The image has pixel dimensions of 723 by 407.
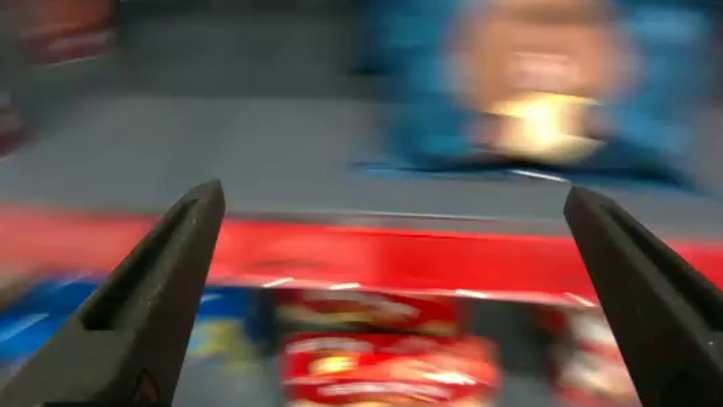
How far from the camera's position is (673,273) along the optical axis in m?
0.09

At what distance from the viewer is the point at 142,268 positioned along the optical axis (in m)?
0.09

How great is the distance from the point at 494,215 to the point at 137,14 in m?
0.44

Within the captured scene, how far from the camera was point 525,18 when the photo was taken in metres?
0.25

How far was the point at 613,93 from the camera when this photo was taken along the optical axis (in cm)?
25.9

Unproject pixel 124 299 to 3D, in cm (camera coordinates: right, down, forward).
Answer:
(-4.4, 1.8, 8.3)

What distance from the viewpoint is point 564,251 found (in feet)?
0.84

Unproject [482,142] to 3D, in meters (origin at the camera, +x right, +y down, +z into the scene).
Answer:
(0.074, -0.037, 0.278)

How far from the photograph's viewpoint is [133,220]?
0.28m

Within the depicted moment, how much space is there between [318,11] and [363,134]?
224 millimetres

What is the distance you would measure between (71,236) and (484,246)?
25.9cm

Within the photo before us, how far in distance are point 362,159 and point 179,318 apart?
0.747 feet

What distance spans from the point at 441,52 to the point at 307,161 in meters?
0.11

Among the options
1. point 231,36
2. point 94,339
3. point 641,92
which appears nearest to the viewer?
point 94,339

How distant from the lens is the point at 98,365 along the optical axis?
2.68 inches

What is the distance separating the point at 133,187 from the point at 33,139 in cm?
11.0

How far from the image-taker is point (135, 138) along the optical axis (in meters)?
0.34

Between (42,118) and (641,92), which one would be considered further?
(42,118)

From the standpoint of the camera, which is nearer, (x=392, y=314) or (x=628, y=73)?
(x=628, y=73)

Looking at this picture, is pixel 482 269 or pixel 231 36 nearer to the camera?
pixel 482 269

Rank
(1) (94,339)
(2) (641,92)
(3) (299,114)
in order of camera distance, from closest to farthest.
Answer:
(1) (94,339) → (2) (641,92) → (3) (299,114)

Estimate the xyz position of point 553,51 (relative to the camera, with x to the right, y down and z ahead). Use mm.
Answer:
(109, -87, 257)

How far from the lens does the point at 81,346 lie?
7.1 centimetres
